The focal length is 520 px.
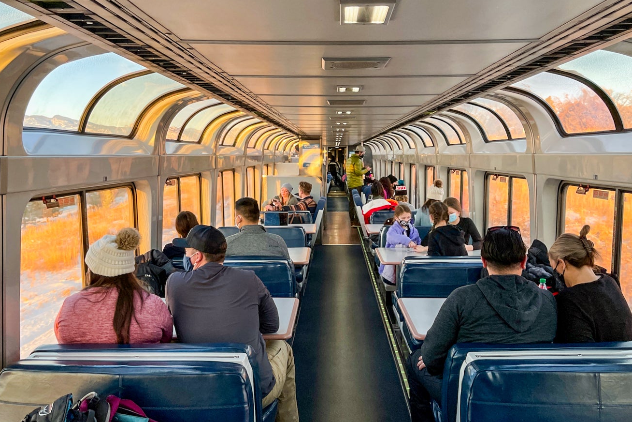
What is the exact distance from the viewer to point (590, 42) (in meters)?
2.50

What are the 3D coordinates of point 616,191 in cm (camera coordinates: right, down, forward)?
(237, -15, 403)

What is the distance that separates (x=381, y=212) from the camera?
8690 mm

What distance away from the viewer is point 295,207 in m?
9.41

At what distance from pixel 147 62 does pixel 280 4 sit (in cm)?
127

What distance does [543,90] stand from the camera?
15.6 ft

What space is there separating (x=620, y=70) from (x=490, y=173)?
4026 millimetres

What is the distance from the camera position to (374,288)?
294 inches

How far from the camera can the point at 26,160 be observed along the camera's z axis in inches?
119

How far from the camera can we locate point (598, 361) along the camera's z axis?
7.36 feet

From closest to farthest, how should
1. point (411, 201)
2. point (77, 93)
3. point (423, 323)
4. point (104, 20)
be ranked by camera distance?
point (104, 20) < point (423, 323) < point (77, 93) < point (411, 201)

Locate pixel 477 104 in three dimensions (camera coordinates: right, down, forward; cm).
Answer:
(197, -130, 635)

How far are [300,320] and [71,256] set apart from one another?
2764mm

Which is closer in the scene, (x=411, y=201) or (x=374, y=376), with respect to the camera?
(x=374, y=376)

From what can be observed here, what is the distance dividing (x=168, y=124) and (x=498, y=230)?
4.03 meters

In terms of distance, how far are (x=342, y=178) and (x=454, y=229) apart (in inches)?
937

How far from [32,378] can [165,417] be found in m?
0.60

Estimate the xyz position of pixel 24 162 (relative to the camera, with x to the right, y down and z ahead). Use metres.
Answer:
(-1.64, -0.27, 3.00)

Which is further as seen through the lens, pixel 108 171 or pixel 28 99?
pixel 108 171

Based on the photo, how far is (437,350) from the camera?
103 inches

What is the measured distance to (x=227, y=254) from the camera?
4.89m

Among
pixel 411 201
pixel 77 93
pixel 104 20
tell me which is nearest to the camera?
pixel 104 20

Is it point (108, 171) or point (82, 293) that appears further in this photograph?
point (108, 171)
